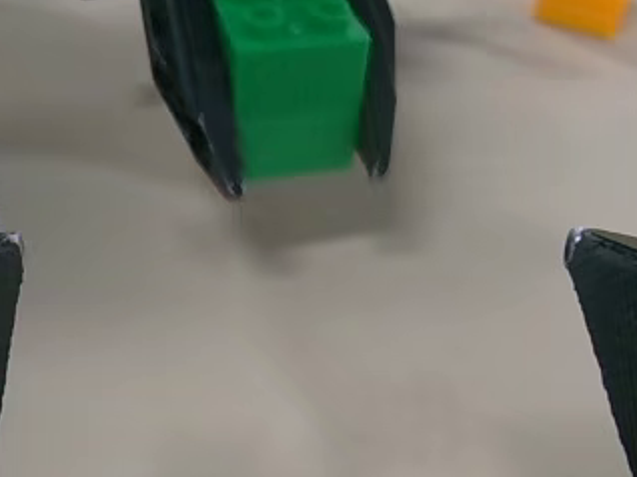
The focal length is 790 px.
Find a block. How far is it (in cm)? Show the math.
Position in the image: (295, 41)
Endpoints: (231, 80), (369, 54)
Size in pixels = √((369 − 231)² + (80 − 54)²) = 140 px
Physical size ≈ 3.4 cm
Depth = focal length × physical size / size in pixels = 790 × 3.4 / 140 = 19.2 cm
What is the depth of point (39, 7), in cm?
31.5
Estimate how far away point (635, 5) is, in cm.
29.8
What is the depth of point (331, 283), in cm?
20.9
